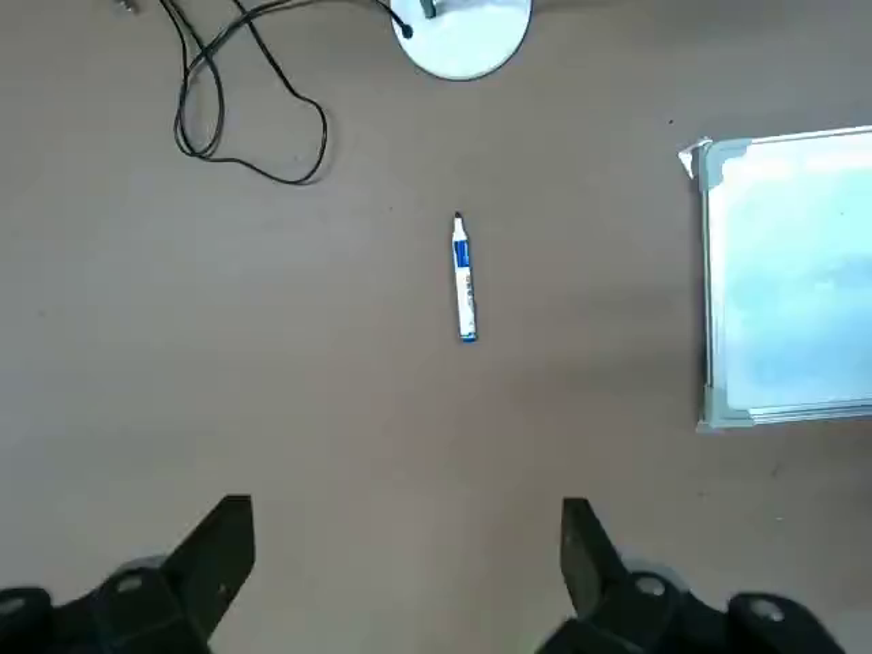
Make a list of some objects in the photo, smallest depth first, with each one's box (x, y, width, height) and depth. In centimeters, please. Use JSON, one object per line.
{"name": "white round base", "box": [391, 0, 140, 80], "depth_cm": 52.2}
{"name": "small whiteboard", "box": [694, 127, 178, 302], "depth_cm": 53.2}
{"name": "black cable", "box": [159, 0, 169, 185], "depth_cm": 54.8}
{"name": "blue white marker", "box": [452, 213, 25, 129], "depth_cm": 55.5}

